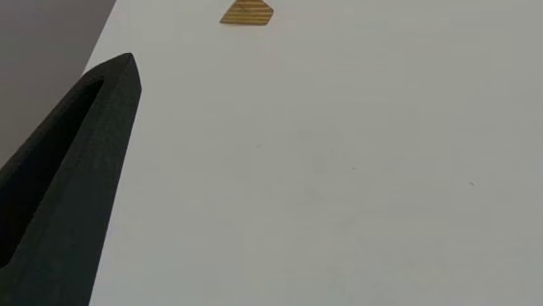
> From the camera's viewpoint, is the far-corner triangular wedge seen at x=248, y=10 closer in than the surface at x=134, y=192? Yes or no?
no
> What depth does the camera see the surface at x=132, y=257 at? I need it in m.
0.413 m
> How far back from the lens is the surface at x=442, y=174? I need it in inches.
16.2 in
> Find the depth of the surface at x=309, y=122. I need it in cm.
46.9 cm
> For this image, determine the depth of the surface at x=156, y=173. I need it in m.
0.463 m
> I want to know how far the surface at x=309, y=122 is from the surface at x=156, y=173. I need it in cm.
11.8 cm
